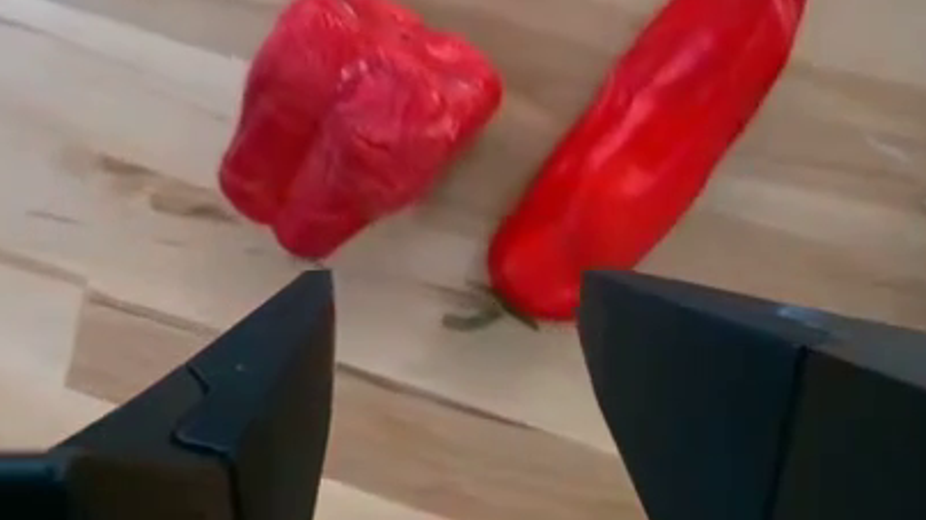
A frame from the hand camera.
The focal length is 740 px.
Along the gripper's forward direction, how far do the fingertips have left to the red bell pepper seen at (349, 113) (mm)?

77 millimetres.

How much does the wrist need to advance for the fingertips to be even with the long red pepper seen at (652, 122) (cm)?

9.7 centimetres.

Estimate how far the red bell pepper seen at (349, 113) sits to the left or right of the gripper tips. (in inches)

0.8 inches left.

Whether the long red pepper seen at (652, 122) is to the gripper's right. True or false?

True.

